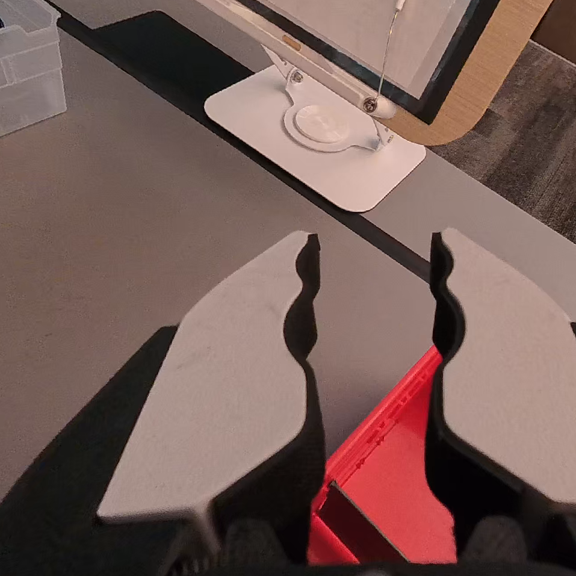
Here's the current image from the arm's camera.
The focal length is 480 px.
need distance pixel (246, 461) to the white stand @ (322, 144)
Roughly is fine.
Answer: I'd say 50 cm.
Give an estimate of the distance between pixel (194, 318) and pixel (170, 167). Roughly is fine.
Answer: About 43 cm, straight-line.
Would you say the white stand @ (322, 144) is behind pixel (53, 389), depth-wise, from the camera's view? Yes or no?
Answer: yes
